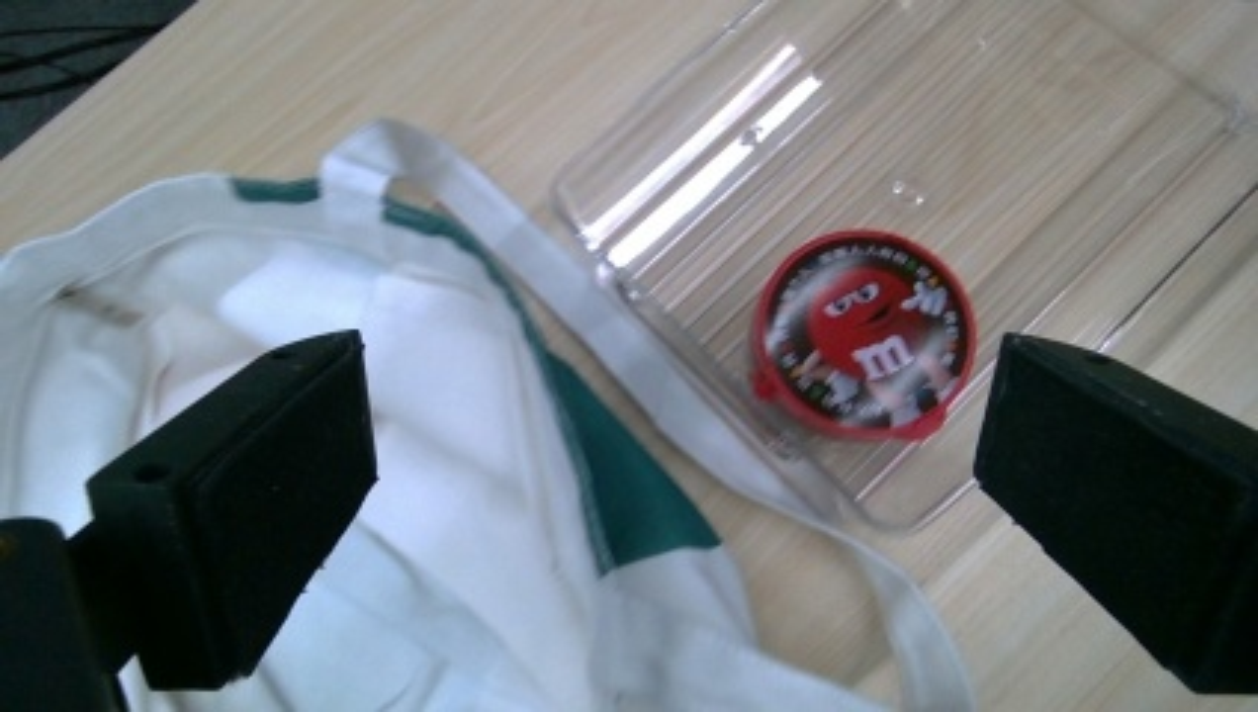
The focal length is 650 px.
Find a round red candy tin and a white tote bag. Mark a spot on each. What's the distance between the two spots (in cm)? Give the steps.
Round red candy tin: pixel (861, 336), depth ≈ 19.2 cm
White tote bag: pixel (526, 585), depth ≈ 25.0 cm
Offset across the image ≈ 14.5 cm
Depth offset = 25.0 − 19.2 = 5.8 cm
Total distance = √(offset across the image² + depth offset²) = √(14.5² + 5.8²) = 15.6 cm
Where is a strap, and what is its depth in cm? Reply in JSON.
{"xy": [390, 152], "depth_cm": 23.2}
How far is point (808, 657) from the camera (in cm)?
25.0
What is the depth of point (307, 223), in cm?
23.7
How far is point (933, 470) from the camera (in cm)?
26.0
